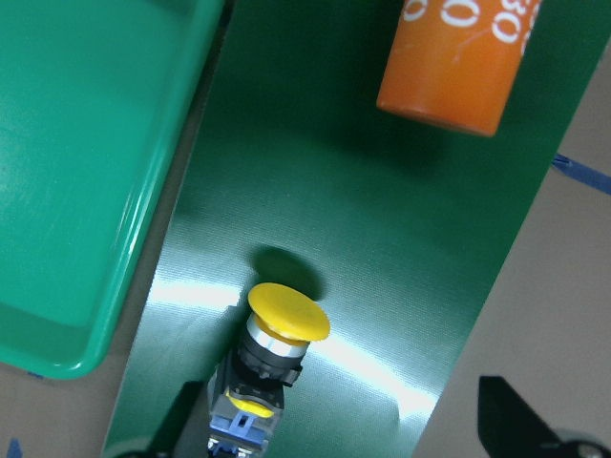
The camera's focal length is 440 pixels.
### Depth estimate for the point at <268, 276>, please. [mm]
approx. 204 mm

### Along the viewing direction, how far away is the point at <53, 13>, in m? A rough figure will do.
approx. 0.23 m

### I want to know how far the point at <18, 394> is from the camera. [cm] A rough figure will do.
approx. 29 cm

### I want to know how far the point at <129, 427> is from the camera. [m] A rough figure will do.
approx. 0.22 m

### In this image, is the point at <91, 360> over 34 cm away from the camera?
no

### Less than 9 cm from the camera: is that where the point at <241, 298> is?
no

